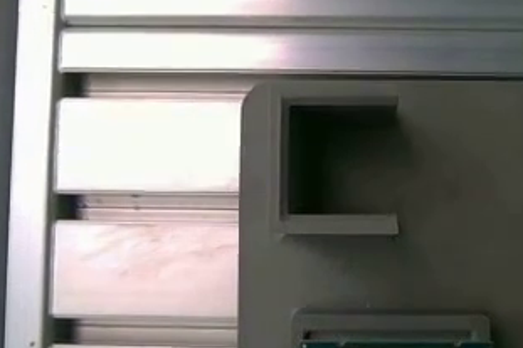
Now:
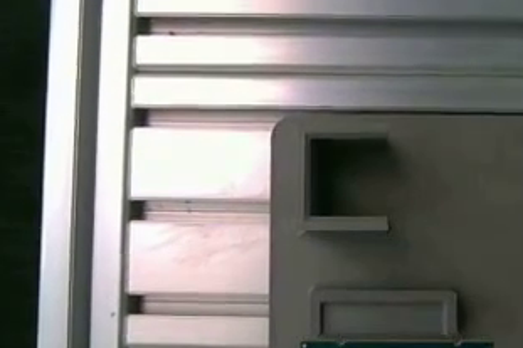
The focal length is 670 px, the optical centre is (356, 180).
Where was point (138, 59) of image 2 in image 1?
[68, 9]
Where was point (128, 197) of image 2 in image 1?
[54, 189]
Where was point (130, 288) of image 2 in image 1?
[55, 309]
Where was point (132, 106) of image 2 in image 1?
[59, 70]
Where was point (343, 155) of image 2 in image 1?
[338, 134]
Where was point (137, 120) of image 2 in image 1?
[66, 88]
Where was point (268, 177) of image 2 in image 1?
[237, 162]
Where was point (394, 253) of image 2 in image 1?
[404, 263]
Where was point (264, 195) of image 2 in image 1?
[233, 187]
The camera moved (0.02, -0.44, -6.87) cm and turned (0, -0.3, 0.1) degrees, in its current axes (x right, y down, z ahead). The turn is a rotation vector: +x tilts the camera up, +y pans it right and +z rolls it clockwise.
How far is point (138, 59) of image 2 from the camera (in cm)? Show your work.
Match in image 1: (68, 9)
Lens distortion: small
Corrected for the turn = (68, 9) rotated by (0, 0.3, -0.1) degrees = (72, 10)
Parallax in x = 72 - 138 = -66 px
Pixels from centre = 72 - 356 = -284 px
Depth = (focal length * move right - pixels from centre * move ahead) / parallax = (670 * 0.02 - (-284) * (-6.87)) / (-66) = (13.4 - 1951.08) / (-66) = -1937.68 / (-66) = 29.4 cm
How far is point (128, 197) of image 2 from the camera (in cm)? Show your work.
Match in image 1: (54, 189)
Lens distortion: small
Corrected for the turn = (54, 189) rotated by (0, 0.3, -0.1) degrees = (58, 190)
Parallax in x = 58 - 128 = -70 px
Pixels from centre = 58 - 356 = -298 px
Depth = (focal length * move right - pixels from centre * move ahead) / parallax = (670 * 0.02 - (-298) * (-6.87)) / (-70) = (13.4 - 2047.26) / (-70) = -2033.86 / (-70) = 29.1 cm
